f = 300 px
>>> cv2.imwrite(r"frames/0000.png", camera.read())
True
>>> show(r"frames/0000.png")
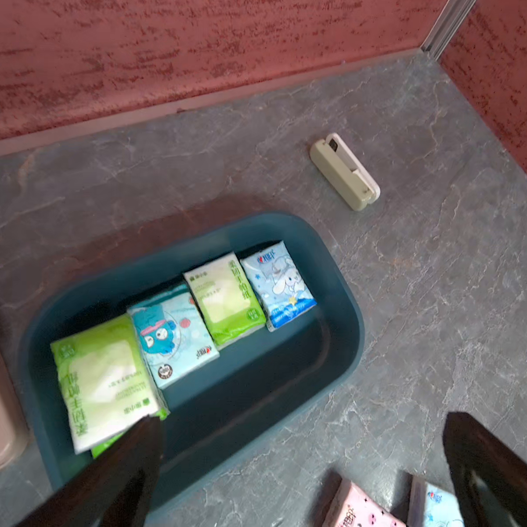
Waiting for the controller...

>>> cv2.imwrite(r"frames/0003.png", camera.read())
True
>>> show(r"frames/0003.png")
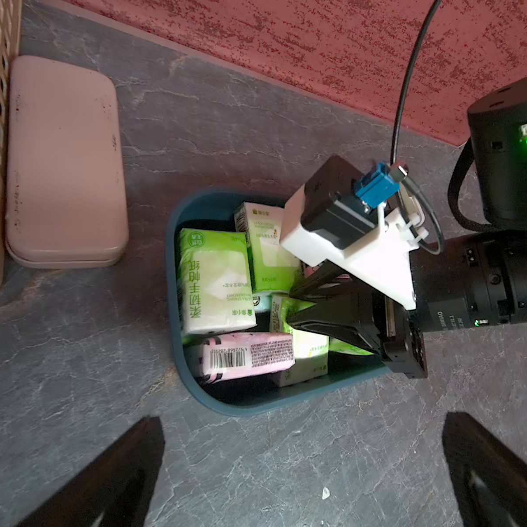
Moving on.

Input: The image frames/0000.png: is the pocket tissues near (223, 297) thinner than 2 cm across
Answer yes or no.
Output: No.
